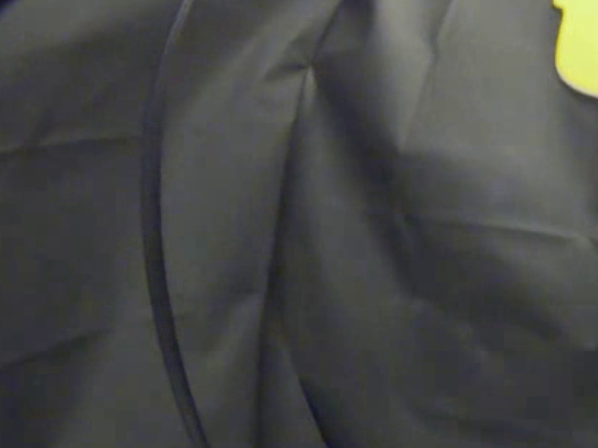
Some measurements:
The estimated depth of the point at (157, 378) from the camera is 810 mm.
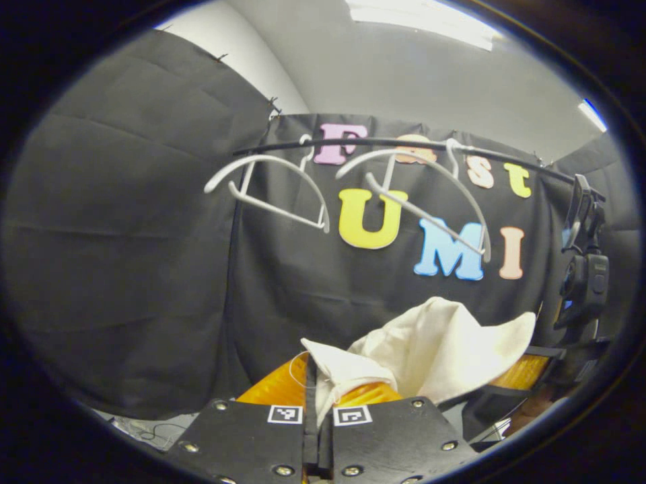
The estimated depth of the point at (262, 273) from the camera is 1020 mm.
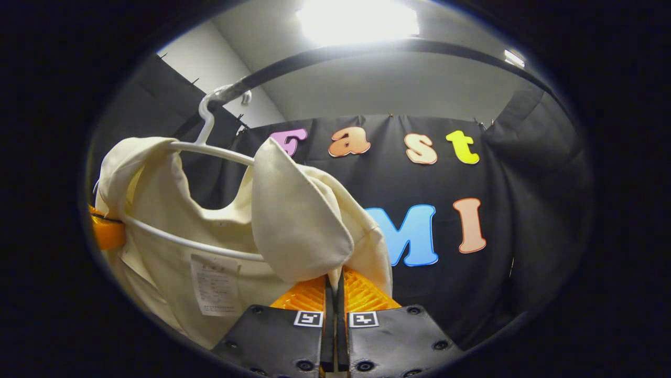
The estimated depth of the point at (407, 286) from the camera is 530 mm.
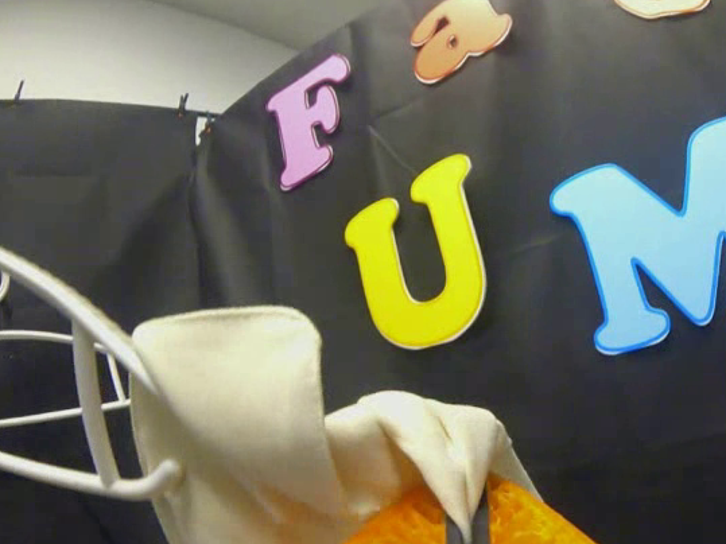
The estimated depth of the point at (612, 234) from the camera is 506 mm.
